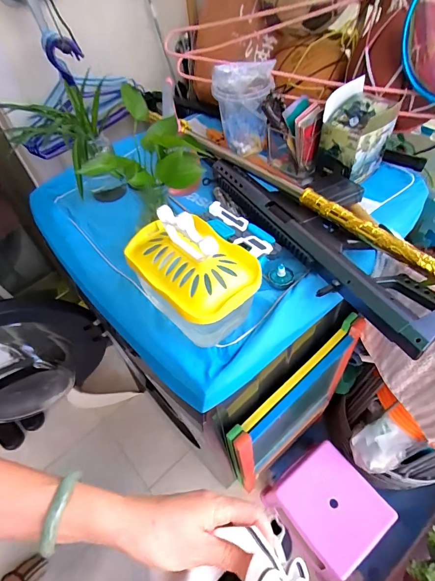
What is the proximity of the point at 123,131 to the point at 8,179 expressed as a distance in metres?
0.392

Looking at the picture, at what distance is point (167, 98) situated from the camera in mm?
886

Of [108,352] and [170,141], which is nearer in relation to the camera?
[170,141]

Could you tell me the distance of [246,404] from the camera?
662mm

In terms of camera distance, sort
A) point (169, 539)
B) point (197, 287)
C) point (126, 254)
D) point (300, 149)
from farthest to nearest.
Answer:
1. point (300, 149)
2. point (126, 254)
3. point (197, 287)
4. point (169, 539)

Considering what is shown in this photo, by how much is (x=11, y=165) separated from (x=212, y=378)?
0.870m

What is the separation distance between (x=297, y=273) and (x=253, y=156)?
32.0 centimetres

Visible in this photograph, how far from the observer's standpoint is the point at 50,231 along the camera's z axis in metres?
0.648

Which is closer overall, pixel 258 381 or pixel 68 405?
pixel 258 381

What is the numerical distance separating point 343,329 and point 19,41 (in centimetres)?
90.7

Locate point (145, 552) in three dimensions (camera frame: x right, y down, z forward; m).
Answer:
(-0.058, 0.211, 0.272)

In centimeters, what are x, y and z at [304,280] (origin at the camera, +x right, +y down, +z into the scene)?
(13.4, -1.5, 51.8)

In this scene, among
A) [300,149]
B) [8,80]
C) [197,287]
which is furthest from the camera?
[8,80]

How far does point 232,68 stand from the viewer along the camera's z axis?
0.635 meters

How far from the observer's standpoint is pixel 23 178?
0.964 metres

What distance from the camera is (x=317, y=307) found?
0.503 meters

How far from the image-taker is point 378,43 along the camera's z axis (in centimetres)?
63.8

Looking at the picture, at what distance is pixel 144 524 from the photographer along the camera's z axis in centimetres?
27.8

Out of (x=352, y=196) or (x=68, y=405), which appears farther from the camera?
(x=68, y=405)

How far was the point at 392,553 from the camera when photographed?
0.978 metres

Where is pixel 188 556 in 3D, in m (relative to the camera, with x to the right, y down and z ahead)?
(-0.024, 0.221, 0.280)

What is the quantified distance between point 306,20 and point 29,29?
0.556m

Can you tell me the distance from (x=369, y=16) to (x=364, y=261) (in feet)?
1.843
